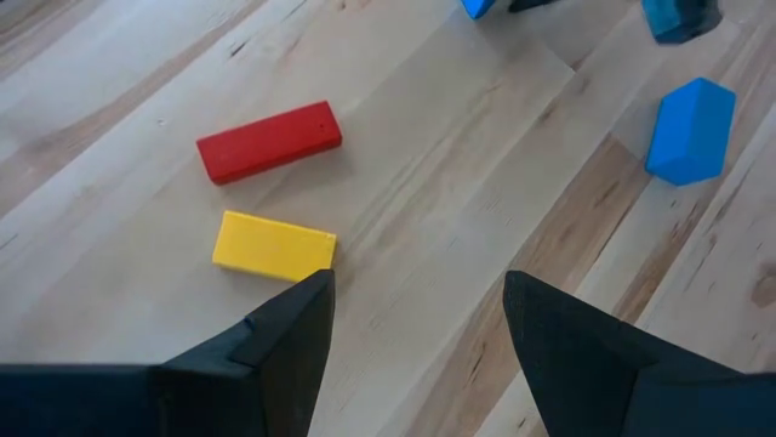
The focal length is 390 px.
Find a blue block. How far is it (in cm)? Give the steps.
Pixel: (685, 159)
Edge pixels: (679, 184), (706, 80)
Span in pixels = √((706 − 679)² + (184 − 80)²) = 107 px
Physical span ≈ 6.9 cm
Depth = focal length × physical span ÷ span in pixels = 390 × 6.9 ÷ 107 = 25.1 cm
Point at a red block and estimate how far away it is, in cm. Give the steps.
Pixel: (281, 138)
Edge pixels: (205, 164), (335, 121)
Span in pixels = √((335 − 205)² + (164 − 121)²) = 137 px
Physical span ≈ 7.4 cm
Depth = focal length × physical span ÷ span in pixels = 390 × 7.4 ÷ 137 = 21.1 cm
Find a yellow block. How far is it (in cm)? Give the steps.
Pixel: (275, 249)
Edge pixels: (219, 237), (331, 262)
Span in pixels = √((331 − 219)² + (262 − 237)²) = 115 px
Physical span ≈ 6.0 cm
Depth = focal length × physical span ÷ span in pixels = 390 × 6.0 ÷ 115 = 20.3 cm
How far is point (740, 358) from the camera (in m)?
0.26
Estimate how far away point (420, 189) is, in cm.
24.2
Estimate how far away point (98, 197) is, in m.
0.21
